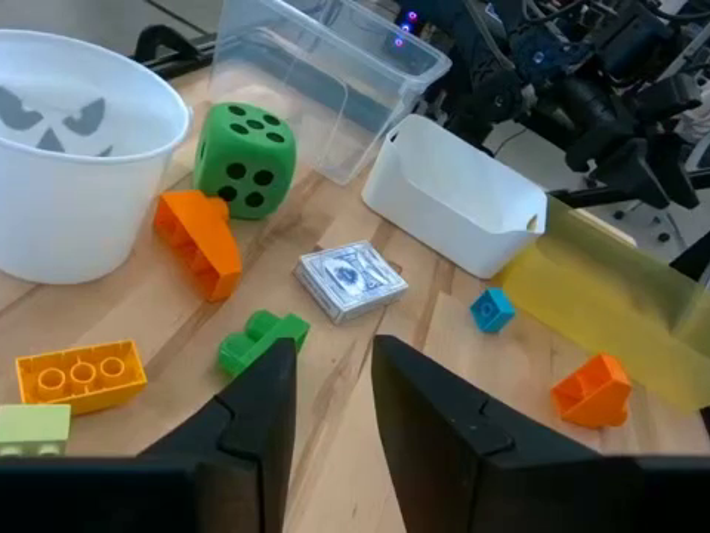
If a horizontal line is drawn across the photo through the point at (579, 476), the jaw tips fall above it.
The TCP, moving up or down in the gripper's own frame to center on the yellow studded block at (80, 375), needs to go 3.7 inches down.
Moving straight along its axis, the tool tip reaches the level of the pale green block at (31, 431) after 3.6 inches.
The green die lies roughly 12.7 inches from the fingertips.
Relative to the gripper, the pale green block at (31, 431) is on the left.
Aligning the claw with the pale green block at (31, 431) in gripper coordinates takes 5.4 inches left and 3.8 inches down.
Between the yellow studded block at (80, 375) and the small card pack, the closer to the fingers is the yellow studded block.
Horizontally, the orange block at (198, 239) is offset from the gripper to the left.
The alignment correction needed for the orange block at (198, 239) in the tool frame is 3.3 inches left and 1.9 inches down.
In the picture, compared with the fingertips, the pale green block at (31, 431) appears lower.
